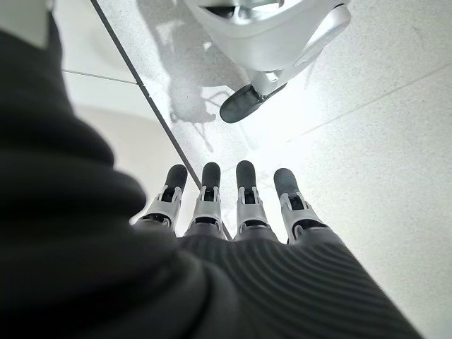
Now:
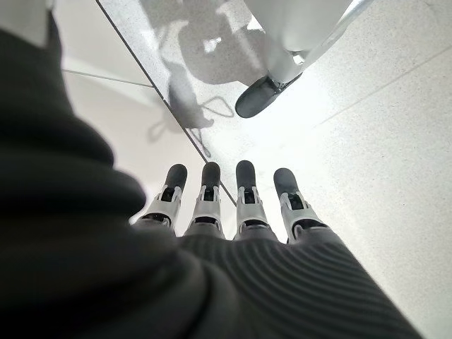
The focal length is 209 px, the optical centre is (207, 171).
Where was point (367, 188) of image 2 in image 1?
[340, 201]
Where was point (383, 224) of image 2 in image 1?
[352, 238]
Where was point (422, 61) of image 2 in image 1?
[404, 84]
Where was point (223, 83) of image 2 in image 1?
[209, 86]
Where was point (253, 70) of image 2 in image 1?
[239, 76]
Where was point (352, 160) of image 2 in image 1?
[327, 173]
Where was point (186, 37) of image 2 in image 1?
[176, 37]
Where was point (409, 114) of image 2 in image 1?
[385, 134]
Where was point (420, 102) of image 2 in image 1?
[398, 123]
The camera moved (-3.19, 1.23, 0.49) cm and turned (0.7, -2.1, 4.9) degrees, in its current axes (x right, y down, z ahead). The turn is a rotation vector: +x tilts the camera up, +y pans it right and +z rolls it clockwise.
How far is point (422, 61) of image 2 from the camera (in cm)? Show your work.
In image 1: (404, 84)
Lens distortion: too large to triangulate
Estimated depth: about 46.5 cm
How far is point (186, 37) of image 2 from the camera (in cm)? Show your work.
In image 1: (176, 37)
Lens distortion: small
Without the rotation = (176, 37) rotated by (-0.7, 2.1, -4.9) degrees = (173, 44)
Shift in x = 173 - 186 = -13 px
Pixels from centre = 173 - 207 = -34 px
Depth = (focal length * move right - pixels from centre * move ahead) / shift = (209 * (-3.19) - (-34) * 0.49) / (-13) = (-666.71 - (-16.66)) / (-13) = -650.05 / (-13) = 50.0 cm
